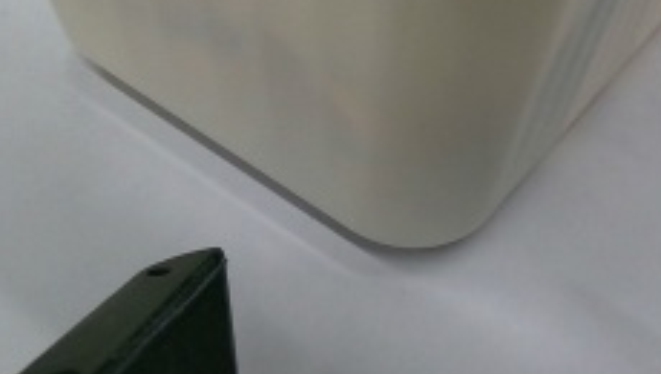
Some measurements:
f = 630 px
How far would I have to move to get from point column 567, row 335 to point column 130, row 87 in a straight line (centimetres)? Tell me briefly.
The distance separating point column 567, row 335 and point column 130, row 87 is roughly 13.1 centimetres.
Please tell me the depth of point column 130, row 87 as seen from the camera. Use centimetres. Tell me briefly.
The distance between the lens and point column 130, row 87 is 18.2 centimetres.
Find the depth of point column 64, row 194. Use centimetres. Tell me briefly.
In camera coordinates, point column 64, row 194 has a depth of 15.6 centimetres.
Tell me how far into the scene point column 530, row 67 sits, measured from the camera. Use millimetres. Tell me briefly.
The distance from the camera to point column 530, row 67 is 97 millimetres.
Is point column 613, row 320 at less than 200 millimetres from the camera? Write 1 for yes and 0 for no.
1
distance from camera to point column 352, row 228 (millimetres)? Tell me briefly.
Seen from the camera, point column 352, row 228 lies at a depth of 141 millimetres.
